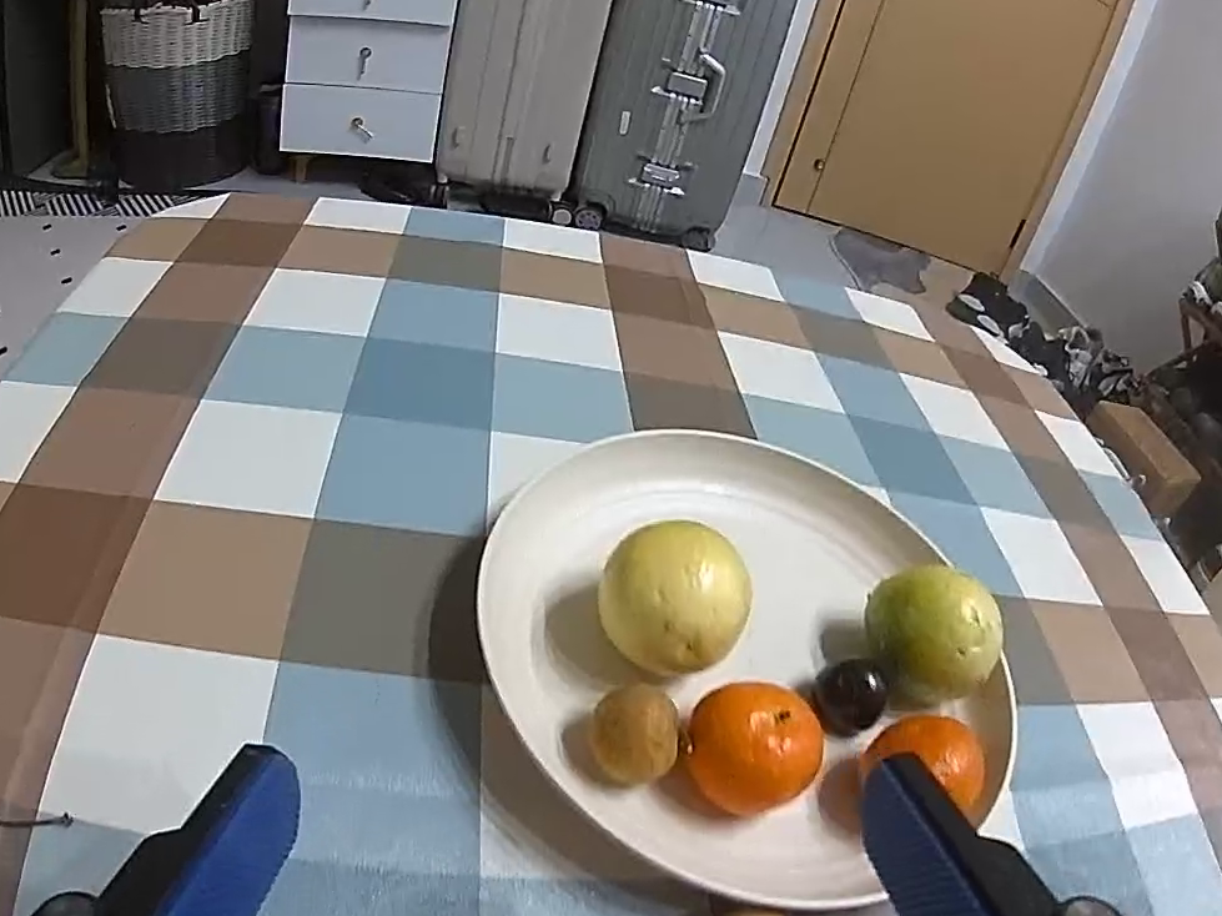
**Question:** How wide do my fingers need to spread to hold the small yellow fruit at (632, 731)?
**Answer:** 1.0 in

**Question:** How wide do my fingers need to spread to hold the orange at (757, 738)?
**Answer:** 1.6 in

